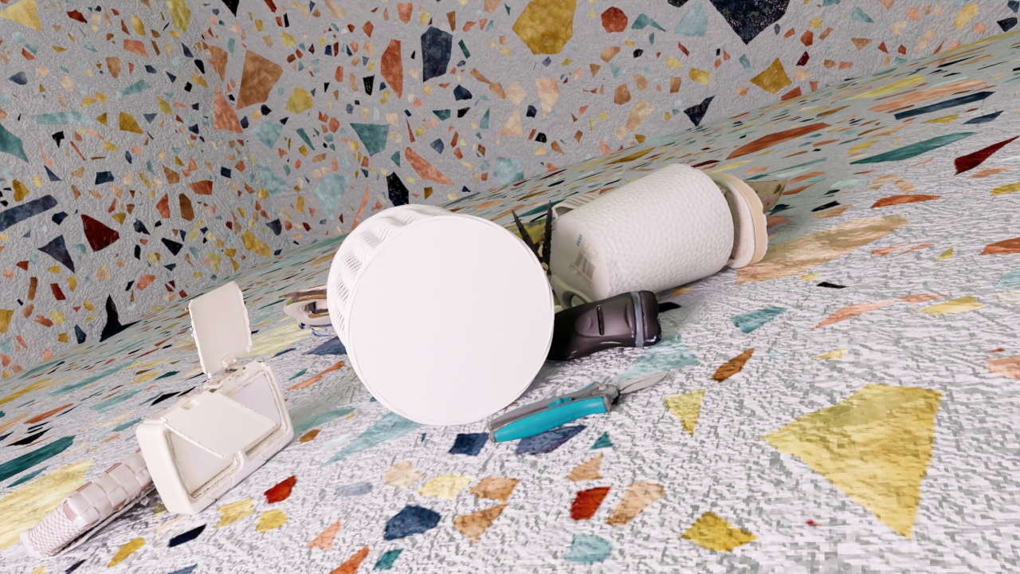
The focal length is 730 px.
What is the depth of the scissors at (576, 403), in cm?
57.8
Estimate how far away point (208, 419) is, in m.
0.619
